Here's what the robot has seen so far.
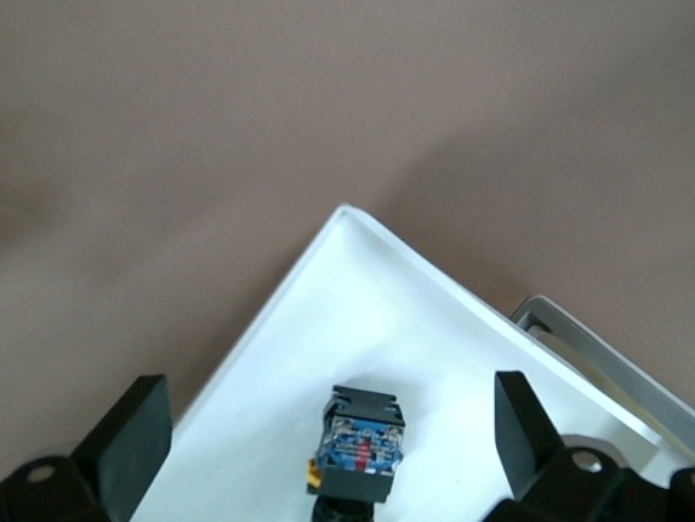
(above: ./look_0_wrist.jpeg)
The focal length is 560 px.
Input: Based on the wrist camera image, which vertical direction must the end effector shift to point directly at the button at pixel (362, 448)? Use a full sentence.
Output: In my own camera frame, to point at the button at pixel (362, 448) I have to go down.
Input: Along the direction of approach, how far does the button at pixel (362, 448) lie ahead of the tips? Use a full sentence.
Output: In the pointing direction, the distance still to close between the jaws and the button at pixel (362, 448) is 79 millimetres.
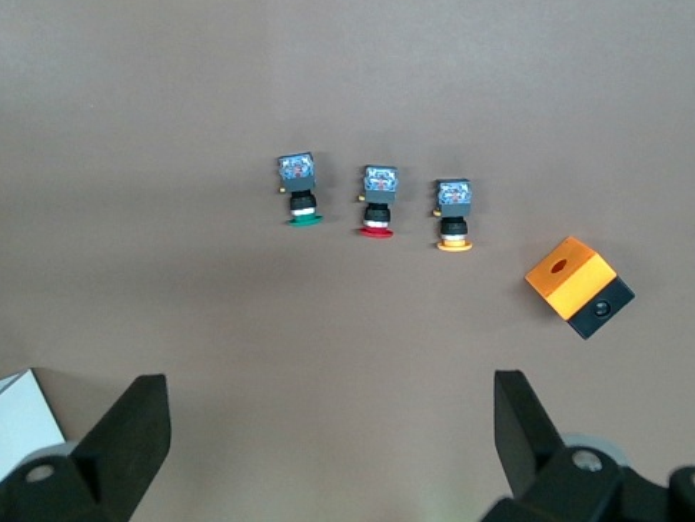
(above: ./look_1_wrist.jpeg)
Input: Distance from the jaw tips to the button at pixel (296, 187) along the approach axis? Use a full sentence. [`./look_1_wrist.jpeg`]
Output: The fingertips would draw level with the button at pixel (296, 187) after a forward move of 431 millimetres.
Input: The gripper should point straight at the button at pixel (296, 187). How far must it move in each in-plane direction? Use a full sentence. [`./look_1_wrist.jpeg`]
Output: To face the button at pixel (296, 187) head-on, the hand should translate 61 millimetres left and 4 millimetres up.
